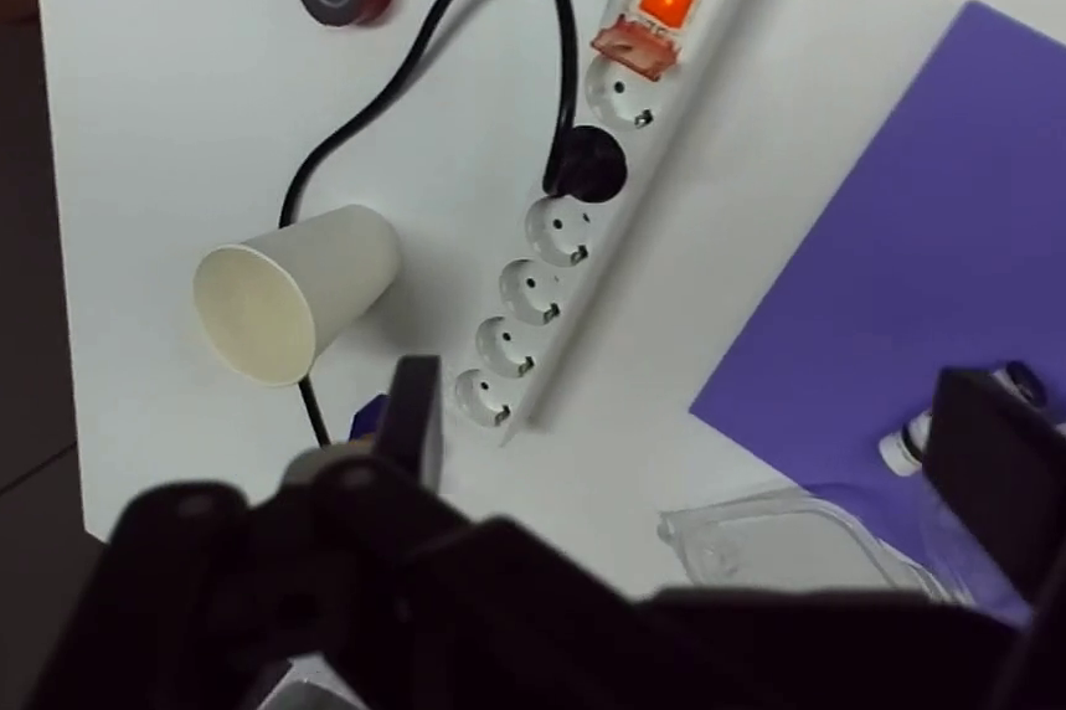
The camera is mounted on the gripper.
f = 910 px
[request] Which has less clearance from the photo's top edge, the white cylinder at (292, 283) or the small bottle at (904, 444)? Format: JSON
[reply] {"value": "the white cylinder"}
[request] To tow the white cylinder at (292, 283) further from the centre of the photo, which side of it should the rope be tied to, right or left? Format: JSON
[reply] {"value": "left"}
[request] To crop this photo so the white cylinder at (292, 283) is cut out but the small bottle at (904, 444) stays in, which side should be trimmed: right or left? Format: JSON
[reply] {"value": "left"}
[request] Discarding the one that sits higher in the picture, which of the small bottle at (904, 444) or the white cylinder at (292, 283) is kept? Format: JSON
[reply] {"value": "the small bottle"}
